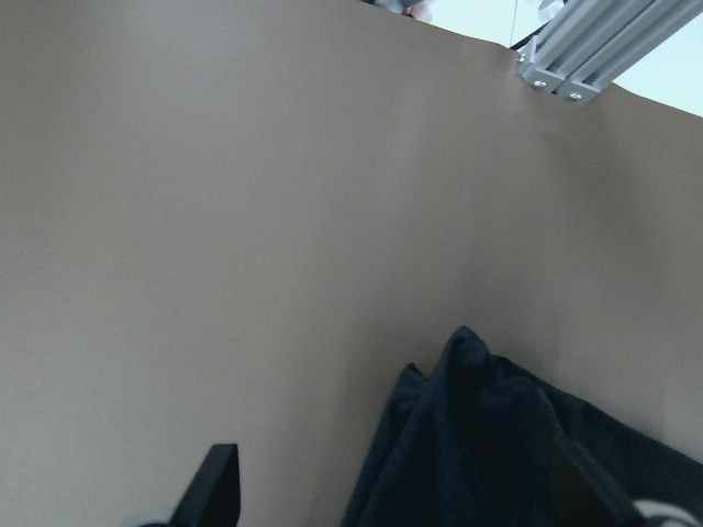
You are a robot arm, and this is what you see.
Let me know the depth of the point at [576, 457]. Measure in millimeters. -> 125
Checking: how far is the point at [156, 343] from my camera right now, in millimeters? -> 316
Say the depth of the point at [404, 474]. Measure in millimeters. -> 296
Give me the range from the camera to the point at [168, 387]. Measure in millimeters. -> 307
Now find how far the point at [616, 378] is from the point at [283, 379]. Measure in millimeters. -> 236
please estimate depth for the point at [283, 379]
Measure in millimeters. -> 319
